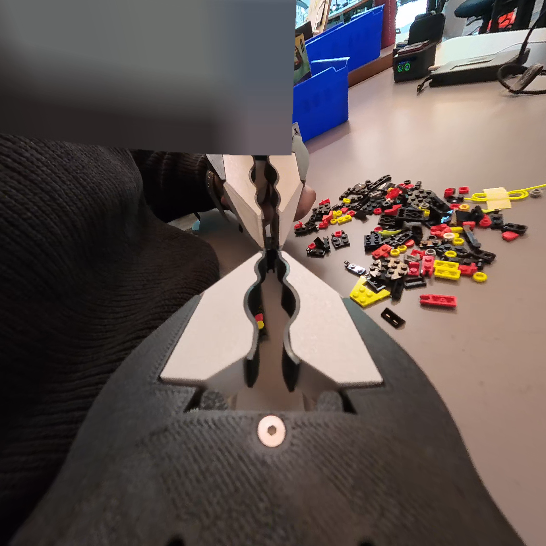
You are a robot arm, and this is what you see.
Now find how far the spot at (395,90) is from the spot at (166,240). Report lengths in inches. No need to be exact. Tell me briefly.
24in or so.
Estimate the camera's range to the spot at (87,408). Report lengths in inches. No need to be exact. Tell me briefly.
About 5in from the camera.
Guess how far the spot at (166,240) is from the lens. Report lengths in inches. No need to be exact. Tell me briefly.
Around 11in.
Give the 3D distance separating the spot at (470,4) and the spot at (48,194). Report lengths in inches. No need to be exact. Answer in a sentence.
My estimate is 128in.
